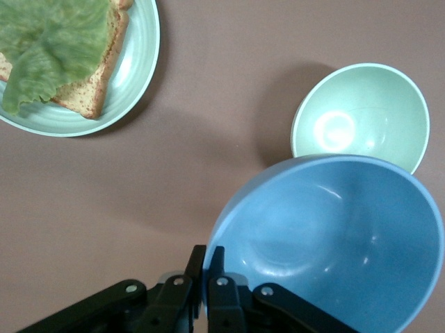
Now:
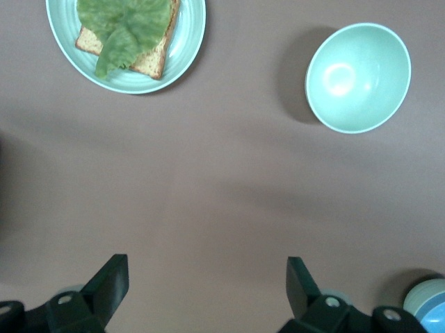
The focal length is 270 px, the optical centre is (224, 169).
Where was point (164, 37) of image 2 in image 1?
[102, 64]
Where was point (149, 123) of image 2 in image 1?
[83, 174]
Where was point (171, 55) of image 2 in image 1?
[114, 89]
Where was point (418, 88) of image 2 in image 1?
[431, 146]
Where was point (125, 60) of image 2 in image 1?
[42, 91]
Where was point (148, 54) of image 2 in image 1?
[79, 85]
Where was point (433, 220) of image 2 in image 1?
out of view
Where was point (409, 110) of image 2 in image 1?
[421, 172]
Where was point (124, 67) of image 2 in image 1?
[43, 101]
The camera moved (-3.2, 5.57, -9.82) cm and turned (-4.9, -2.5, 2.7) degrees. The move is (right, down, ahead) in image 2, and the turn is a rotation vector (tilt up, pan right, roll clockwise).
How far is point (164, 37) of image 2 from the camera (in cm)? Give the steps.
In image 1: (102, 64)
Lens distortion: small
Corrected for the turn = (102, 64) rotated by (4.9, 2.5, -2.7) degrees = (106, 45)
Parallax in x = 106 − 164 = -58 px
Pixels from centre = 106 − 224 = -118 px
Depth = (focal length × move right − pixels from centre × move ahead) ÷ parallax = (270 × (-3.2) − (-118) × (-9.82)) ÷ (-58) = (-864 − 1158.76) ÷ (-58) = -2022.76 ÷ (-58) = 34.9 cm
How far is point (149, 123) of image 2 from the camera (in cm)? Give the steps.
In image 1: (83, 174)
Lens distortion: small
Corrected for the turn = (83, 174) rotated by (4.9, 2.5, -2.7) degrees = (97, 157)
Parallax in x = 97 − 149 = -52 px
Pixels from centre = 97 − 224 = -127 px
Depth = (focal length × move right − pixels from centre × move ahead) ÷ parallax = (270 × (-3.2) − (-127) × (-9.82)) ÷ (-52) = (-864 − 1247.14) ÷ (-52) = -2111.14 ÷ (-52) = 40.6 cm
